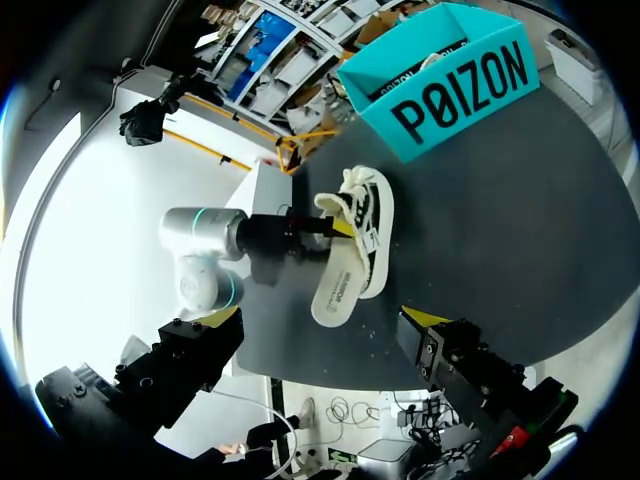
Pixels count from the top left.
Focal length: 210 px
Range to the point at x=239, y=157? I'd say 222.0 cm.
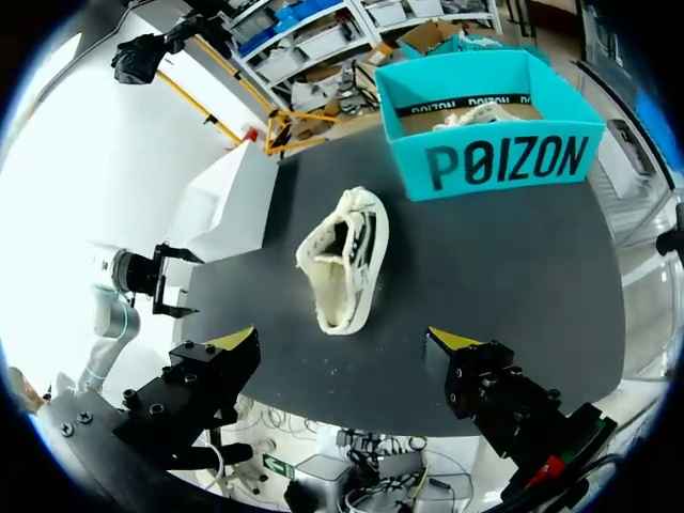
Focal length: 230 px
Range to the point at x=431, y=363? I'd say 9.8 cm.
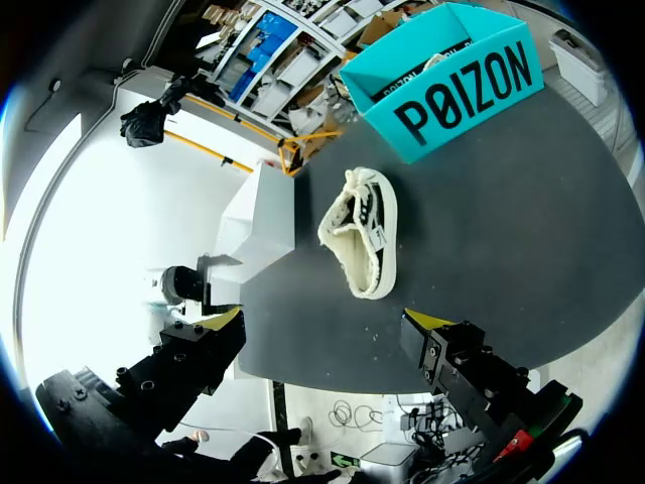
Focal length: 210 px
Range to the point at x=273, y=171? I'd say 68.6 cm.
